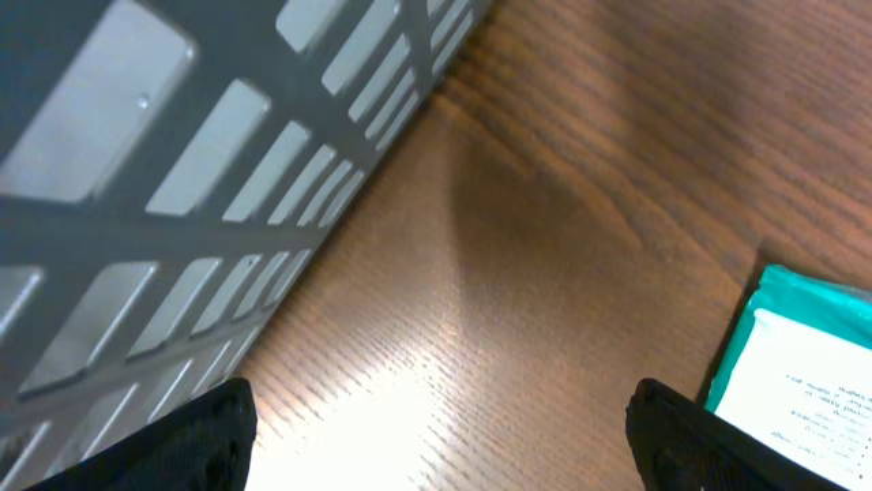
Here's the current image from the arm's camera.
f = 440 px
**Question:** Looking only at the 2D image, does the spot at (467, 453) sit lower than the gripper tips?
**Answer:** Yes.

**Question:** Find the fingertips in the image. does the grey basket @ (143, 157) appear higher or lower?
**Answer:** Higher.

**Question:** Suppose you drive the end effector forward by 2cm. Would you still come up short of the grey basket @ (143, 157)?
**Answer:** No.

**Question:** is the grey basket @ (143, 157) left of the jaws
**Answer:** Yes.

